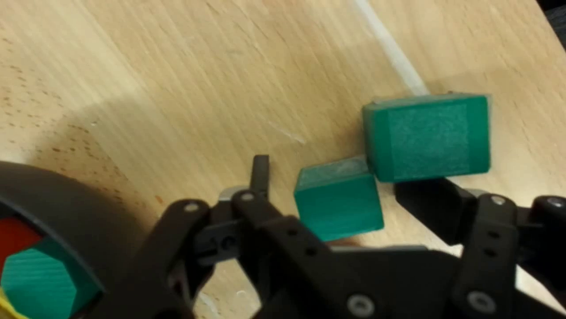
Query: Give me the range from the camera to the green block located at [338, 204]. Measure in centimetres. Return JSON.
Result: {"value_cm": 13}
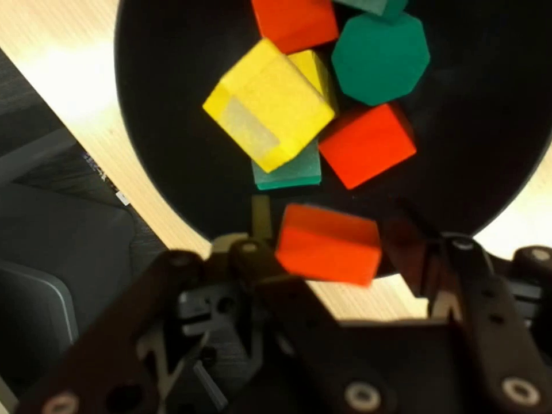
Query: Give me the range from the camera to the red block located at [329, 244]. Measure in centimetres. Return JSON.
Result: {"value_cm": 15}
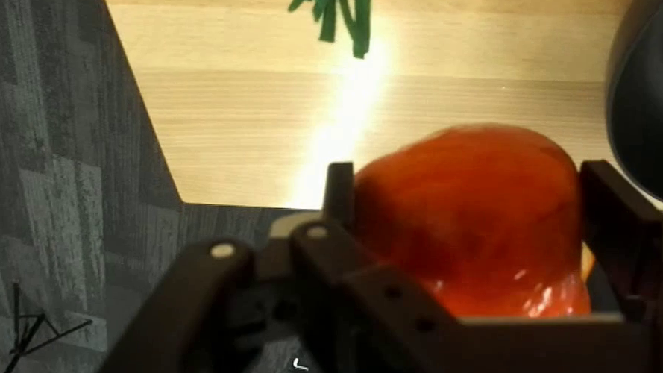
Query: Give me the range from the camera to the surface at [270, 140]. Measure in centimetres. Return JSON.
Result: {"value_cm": 38}
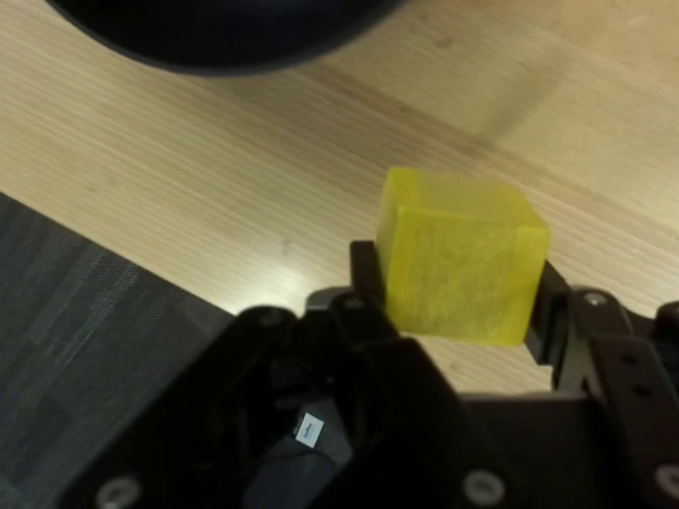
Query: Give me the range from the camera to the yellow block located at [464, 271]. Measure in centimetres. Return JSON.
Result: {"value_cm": 14}
